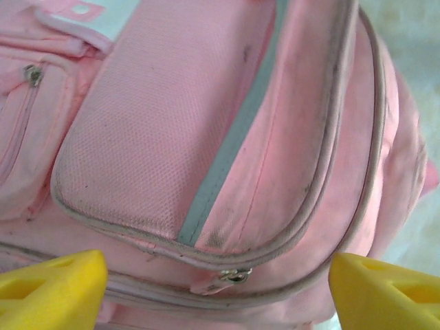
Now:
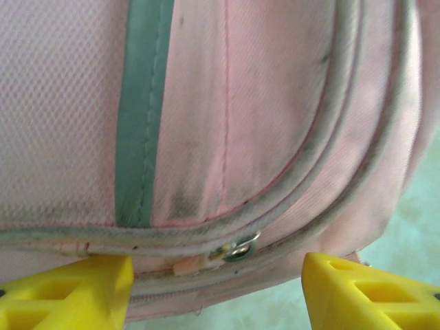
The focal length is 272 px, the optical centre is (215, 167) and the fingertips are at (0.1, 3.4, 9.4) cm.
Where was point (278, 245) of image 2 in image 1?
[261, 294]
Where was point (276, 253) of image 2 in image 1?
[258, 300]
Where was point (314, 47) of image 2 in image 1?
[304, 182]
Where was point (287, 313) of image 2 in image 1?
out of view
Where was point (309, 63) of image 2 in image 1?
[299, 188]
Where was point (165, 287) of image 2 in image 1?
[177, 299]
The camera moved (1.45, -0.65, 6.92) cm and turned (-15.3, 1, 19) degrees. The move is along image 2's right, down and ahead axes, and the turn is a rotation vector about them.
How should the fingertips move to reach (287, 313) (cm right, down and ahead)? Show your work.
Same point in image 1: out of view, so can't triangulate
Depth by eye ≈ 17.6 cm
Right of the camera ≈ 4.7 cm
Down from the camera ≈ 9.6 cm
From the fingertips = (right, down, depth) − fingertips = (4.7, 9.6, 17.6) − (0.1, 3.4, 9.4) = (4.6, 6.2, 8.2) cm
Between the fingers? no
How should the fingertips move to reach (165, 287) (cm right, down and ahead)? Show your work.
Same point in image 1: (177, 299)
Lens distortion: small
Without the rotation = (177, 299) rotated by (15.3, -1, -19) degrees = (206, 224)
Parallax in y = 224 − 287 = -63 px
Pixels from centre = 224 − 167 = 57 px
Depth = (focal length × move down − pixels from centre × move ahead) / parallax = (272 × (-0.65) − 57 × 6.92) / (-63) = (-176.8 − 394.44) / (-63) = -571.24 / (-63) = 9.1 cm
Right of the camera = (x − centre x) × depth / focal length = (165 − 215) × 9.1 / 272 = -1.7 cm
Down from the camera = (y − centre y) × depth / focal length = (287 − 167) × 9.1 / 272 = 4.0 cm
From the fingertips = (right, down, depth) − fingertips = (-1.7, 4.0, 9.1) − (0.1, 3.4, 9.4) = (-1.8, 0.6, -0.3) cm
Between the fingers? yes
